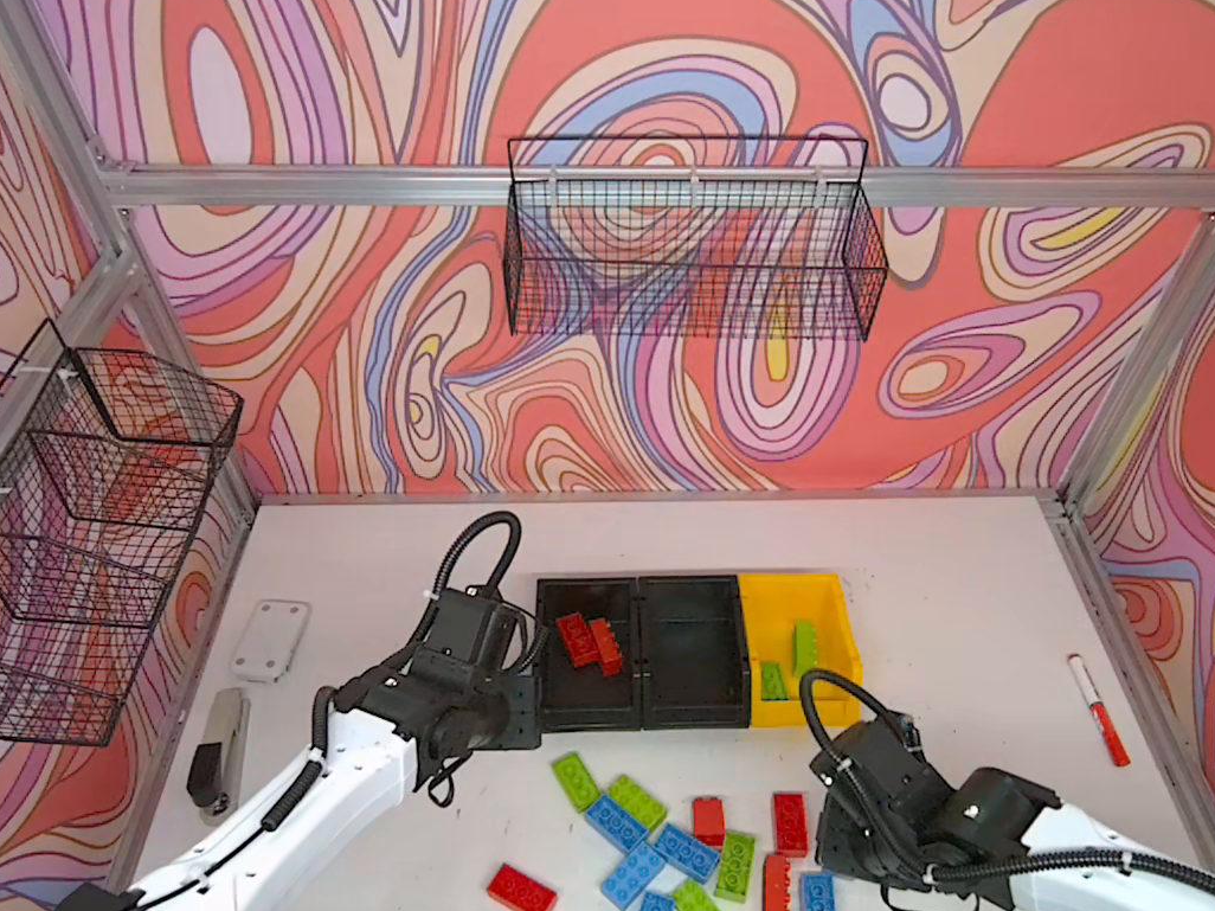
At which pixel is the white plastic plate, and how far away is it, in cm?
(275, 632), 107.3 cm
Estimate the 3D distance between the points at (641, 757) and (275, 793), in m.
0.520
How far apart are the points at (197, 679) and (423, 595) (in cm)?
55.8
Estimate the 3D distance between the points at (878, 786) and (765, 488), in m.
0.718
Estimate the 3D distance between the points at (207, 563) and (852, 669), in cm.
86.1
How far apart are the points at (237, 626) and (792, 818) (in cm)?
71.7
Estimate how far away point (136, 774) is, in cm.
100.3
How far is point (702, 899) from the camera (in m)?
0.870
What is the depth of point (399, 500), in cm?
128.6
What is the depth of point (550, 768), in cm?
96.1
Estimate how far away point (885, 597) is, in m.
1.131
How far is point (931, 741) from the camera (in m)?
0.995
